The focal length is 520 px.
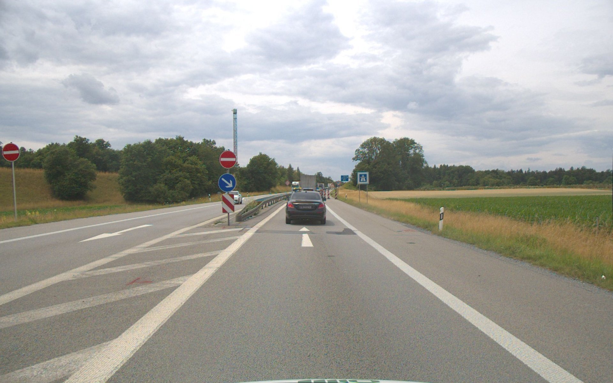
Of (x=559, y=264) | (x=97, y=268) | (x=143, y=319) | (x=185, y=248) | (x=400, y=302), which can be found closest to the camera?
(x=143, y=319)

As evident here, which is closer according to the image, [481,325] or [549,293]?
[481,325]

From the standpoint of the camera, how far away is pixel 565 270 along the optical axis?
10202 millimetres

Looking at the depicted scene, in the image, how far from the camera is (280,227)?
21.5m

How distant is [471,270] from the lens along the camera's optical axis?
1034 centimetres

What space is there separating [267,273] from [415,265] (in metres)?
3.29

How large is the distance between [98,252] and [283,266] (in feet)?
15.9

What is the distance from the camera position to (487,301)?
745 cm

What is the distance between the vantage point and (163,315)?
6247 millimetres

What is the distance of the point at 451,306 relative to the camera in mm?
6956

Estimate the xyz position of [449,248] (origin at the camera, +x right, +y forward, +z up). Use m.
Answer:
(3.84, 14.31, -1.60)

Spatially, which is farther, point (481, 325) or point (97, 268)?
point (97, 268)

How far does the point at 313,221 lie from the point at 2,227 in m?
11.9

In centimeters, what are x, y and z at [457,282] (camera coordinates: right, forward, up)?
(248, 879, -153)

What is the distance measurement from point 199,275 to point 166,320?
3154 millimetres

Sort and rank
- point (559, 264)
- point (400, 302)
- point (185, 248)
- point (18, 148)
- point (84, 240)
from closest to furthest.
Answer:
point (400, 302) < point (559, 264) < point (185, 248) < point (84, 240) < point (18, 148)

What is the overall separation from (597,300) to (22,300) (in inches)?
320

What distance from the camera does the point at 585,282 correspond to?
927 centimetres

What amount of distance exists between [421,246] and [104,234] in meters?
10.2

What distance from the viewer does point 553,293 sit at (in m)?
8.01

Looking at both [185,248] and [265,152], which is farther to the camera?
[265,152]

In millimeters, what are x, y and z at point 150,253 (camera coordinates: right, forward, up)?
(-3793, 12174, -1460)

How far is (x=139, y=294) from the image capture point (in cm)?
749
